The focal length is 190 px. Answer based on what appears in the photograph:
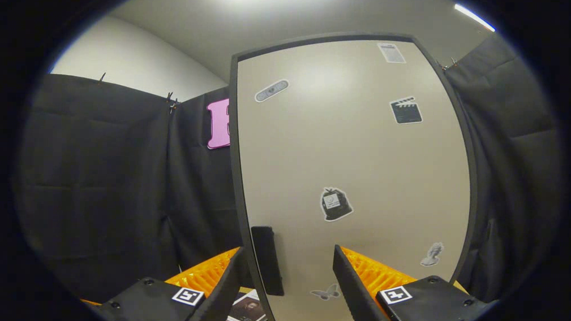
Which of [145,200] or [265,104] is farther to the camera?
[145,200]

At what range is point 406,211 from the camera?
0.197m

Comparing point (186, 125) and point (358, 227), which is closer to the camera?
point (358, 227)

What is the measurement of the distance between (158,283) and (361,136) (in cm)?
26.6

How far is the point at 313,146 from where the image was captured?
238 mm

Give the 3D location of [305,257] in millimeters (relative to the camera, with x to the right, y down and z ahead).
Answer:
(29, 155, 222)

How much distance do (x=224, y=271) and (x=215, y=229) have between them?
2.788ft

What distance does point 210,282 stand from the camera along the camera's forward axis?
3.15 inches

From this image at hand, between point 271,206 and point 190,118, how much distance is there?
999 mm

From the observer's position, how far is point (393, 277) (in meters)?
0.077

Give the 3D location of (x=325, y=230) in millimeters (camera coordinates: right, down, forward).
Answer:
(53, 105, 221)

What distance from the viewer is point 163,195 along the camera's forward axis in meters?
0.861

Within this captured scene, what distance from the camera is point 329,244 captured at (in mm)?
217

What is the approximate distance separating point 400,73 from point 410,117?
92 millimetres

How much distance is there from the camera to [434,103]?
199 millimetres

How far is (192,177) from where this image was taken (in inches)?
35.03

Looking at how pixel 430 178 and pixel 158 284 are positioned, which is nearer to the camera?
pixel 158 284

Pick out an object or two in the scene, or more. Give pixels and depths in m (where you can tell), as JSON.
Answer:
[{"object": "handle", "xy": [268, 260]}, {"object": "cabinet door", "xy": [356, 152], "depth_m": 0.223}]
